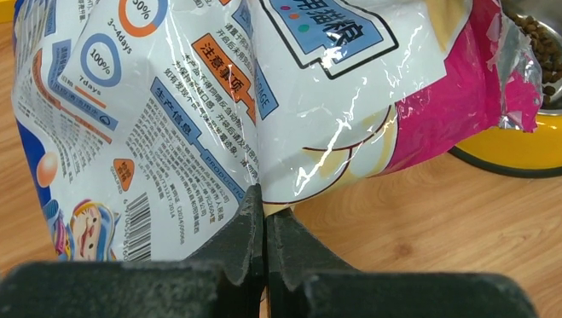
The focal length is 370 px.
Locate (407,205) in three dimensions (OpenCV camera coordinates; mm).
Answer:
(111, 40, 329)

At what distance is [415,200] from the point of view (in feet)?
1.080

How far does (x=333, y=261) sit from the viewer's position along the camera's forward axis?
8.0 cm

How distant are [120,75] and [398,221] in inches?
10.13

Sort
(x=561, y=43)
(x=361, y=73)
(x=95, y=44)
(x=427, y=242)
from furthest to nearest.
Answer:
(x=561, y=43) → (x=427, y=242) → (x=95, y=44) → (x=361, y=73)

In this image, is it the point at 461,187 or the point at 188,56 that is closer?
the point at 188,56

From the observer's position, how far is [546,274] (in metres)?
0.306

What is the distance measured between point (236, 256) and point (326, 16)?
0.085m

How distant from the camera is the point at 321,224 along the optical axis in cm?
33.0

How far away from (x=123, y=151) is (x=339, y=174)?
10.9 cm

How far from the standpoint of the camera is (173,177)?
15.4cm

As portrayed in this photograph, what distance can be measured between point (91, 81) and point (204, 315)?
0.165 m

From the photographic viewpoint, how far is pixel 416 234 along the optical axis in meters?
0.322

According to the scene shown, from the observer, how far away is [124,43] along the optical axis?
0.514 ft

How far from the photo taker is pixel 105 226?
173 mm

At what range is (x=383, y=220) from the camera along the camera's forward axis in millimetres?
327

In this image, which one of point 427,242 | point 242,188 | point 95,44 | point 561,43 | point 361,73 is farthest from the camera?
point 561,43

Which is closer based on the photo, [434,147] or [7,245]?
[434,147]

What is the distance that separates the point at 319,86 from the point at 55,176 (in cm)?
15.5

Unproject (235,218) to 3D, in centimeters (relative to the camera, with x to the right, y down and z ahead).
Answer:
(-1.3, 1.7, 10.7)

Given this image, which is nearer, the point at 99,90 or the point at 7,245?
the point at 99,90

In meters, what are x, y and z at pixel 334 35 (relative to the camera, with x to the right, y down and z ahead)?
(0.017, -0.040, 0.119)

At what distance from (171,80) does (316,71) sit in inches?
2.55
